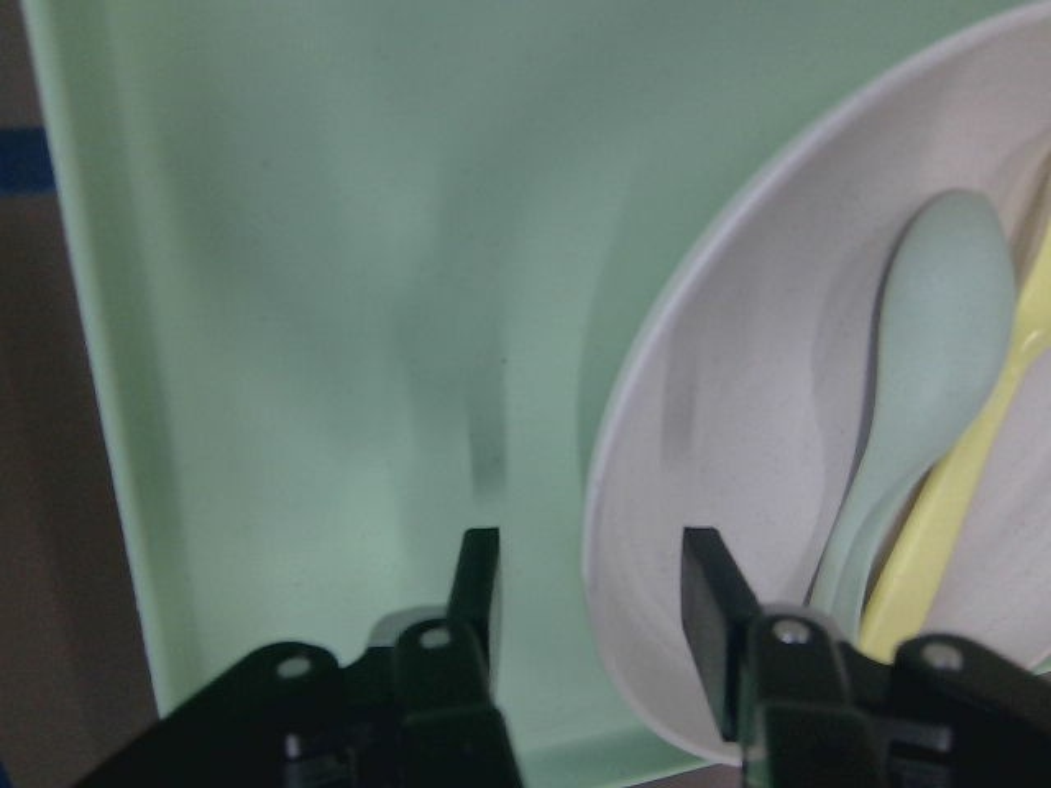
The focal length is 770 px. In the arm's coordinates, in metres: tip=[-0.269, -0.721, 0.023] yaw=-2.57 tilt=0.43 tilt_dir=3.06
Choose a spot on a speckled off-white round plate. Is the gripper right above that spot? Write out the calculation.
Speckled off-white round plate: at (734, 414)
Spot straight below the gripper: (568, 536)
Error right in the picture ≈ 0.044 m
Error up in the picture ≈ 0.020 m
Picture right, in the arm's axes = (cos(yaw), sin(yaw)) = (cos(-2.57), sin(-2.57)) = (-0.841, -0.541)
Picture up, in the arm's axes = (-sin(yaw), cos(yaw)) = (0.541, -0.841)
Move = error right * picture right + error up * picture up = 0.044 * (-0.841, -0.541) + 0.020 * (0.541, -0.841) = (-0.026, -0.041) m
New position = tip + move = (-0.269, -0.721) + (-0.026, -0.041) = (-0.295, -0.762) m
Length of the move = sqrt((-0.026)^2 + (-0.041)^2) = 0.049 m
Lined up (within 0.02 m)? 0.049 >= 0.02, so no
